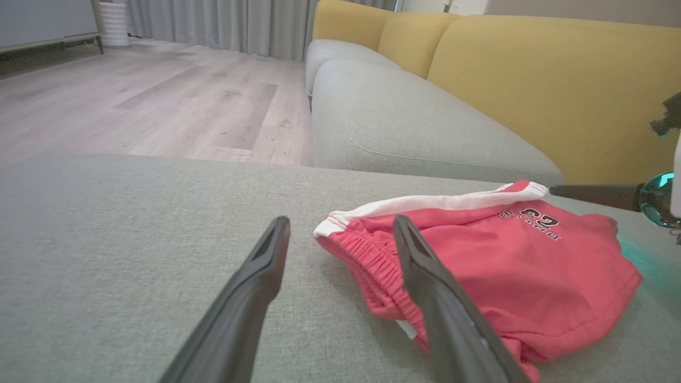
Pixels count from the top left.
larger camera distance the wooden floor near 160,101 or pixel 380,40	Pixel 380,40
closer one (the yellow backrest near 532,80, pixel 237,60)	The yellow backrest near 532,80
pixel 572,70 z distance from camera	0.65 m
foreground pick, pixel 170,247 vs pixel 562,145	Pixel 170,247
depth to pixel 86,49	2.07 m
pixel 141,109 camera range	1.26 m
3D distance between the yellow backrest near 532,80 and the wooden floor near 160,101	1.68 m
